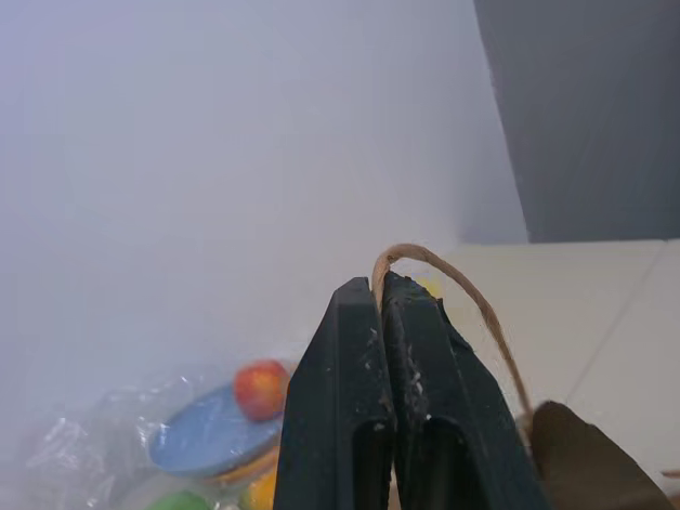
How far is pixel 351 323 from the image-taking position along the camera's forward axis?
0.073 metres

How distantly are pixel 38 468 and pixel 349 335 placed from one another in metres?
0.598

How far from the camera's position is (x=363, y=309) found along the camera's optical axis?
7.6 cm

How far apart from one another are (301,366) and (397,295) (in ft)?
0.074

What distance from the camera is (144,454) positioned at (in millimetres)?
529

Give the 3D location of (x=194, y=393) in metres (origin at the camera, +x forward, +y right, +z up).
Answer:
(0.600, -0.202, -0.194)

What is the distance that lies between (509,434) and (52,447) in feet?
2.004

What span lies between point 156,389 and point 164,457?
11.0cm

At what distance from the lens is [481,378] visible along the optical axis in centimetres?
6.4

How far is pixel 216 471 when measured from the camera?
0.449m

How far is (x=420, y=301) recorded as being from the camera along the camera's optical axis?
78mm

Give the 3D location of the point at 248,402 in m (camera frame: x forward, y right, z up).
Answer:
(0.517, -0.109, -0.177)

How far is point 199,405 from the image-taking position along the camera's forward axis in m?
0.560

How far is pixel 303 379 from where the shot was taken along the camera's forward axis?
0.216 ft

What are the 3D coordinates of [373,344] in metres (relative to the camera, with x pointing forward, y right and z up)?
(0.068, 0.006, -0.014)

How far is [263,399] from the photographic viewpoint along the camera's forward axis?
51.3 centimetres

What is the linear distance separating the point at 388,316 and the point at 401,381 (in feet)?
0.053

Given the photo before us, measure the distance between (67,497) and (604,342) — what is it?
645mm
